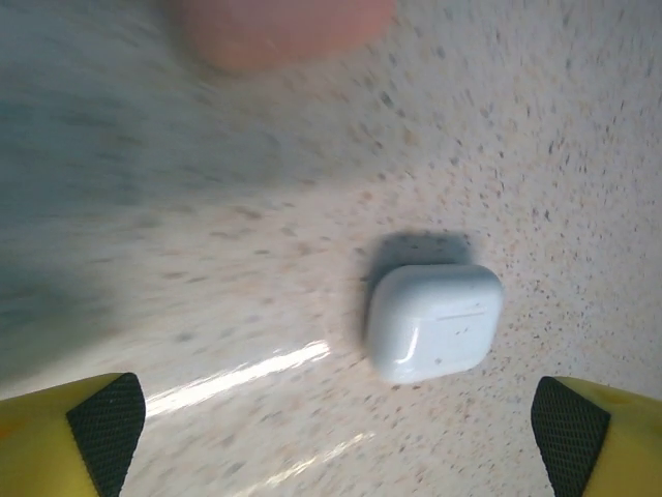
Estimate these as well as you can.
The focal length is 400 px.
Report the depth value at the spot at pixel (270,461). 5.7 in.
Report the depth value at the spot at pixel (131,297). 4.2 in.
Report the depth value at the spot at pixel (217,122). 4.3 in.
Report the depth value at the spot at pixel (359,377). 6.2 in.
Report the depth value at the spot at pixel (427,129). 5.7 in.
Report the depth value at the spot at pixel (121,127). 3.8 in.
